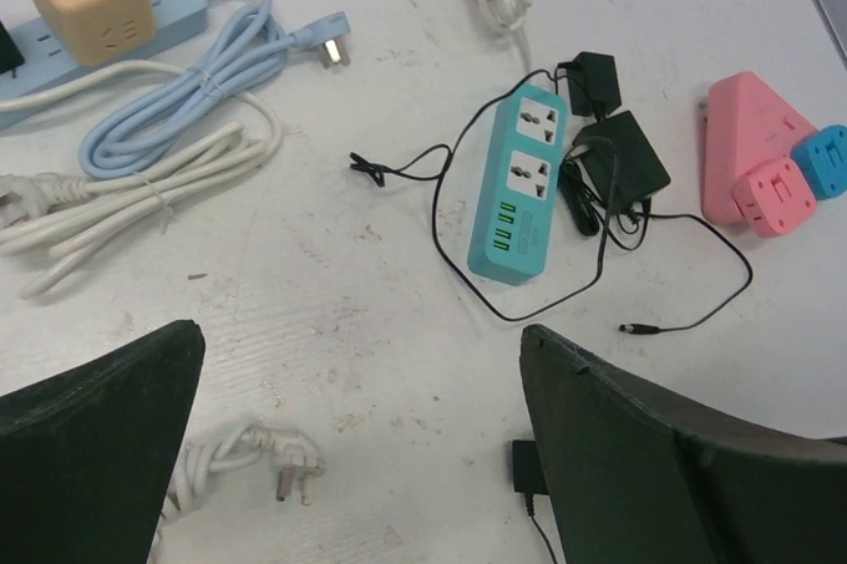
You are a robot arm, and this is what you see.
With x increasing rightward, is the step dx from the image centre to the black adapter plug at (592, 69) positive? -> Yes.
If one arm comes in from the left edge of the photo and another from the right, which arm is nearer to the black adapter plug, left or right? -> Right.
